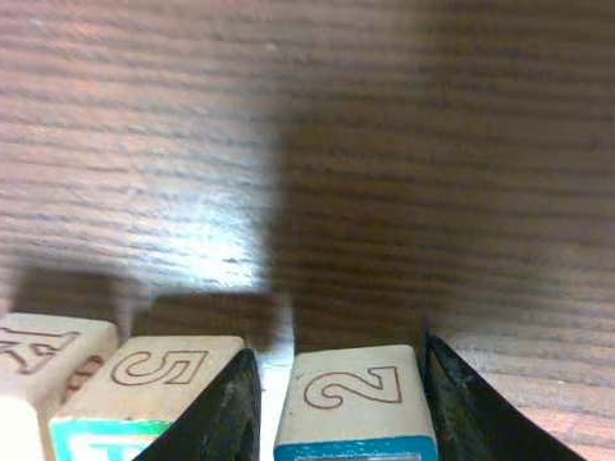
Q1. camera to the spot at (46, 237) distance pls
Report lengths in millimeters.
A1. 103 millimeters.

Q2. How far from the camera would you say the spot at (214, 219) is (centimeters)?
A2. 9.7 centimeters.

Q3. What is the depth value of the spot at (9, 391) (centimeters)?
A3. 8.2 centimeters.

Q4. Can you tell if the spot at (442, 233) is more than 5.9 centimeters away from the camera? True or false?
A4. True.

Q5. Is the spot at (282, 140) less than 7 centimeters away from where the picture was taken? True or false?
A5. False.

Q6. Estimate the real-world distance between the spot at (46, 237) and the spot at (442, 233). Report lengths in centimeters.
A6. 9.4 centimeters.

